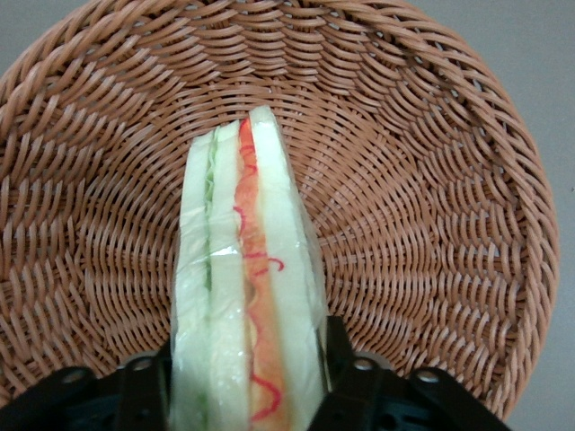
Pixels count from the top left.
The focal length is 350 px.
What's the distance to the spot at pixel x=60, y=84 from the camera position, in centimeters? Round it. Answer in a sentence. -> Measured from the camera, the spot at pixel x=60, y=84 is 16 centimeters away.
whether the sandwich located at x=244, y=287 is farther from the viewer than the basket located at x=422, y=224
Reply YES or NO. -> NO
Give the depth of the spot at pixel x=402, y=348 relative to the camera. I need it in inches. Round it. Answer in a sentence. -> The camera sees the spot at pixel x=402, y=348 at a depth of 9 inches.
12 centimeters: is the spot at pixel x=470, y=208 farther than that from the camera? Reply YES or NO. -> YES
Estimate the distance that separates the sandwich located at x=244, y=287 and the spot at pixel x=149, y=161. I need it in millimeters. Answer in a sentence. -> From the sandwich located at x=244, y=287 to the spot at pixel x=149, y=161 it is 114 millimeters.
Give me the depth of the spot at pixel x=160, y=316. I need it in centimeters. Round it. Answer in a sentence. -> The camera sees the spot at pixel x=160, y=316 at a depth of 21 centimeters.
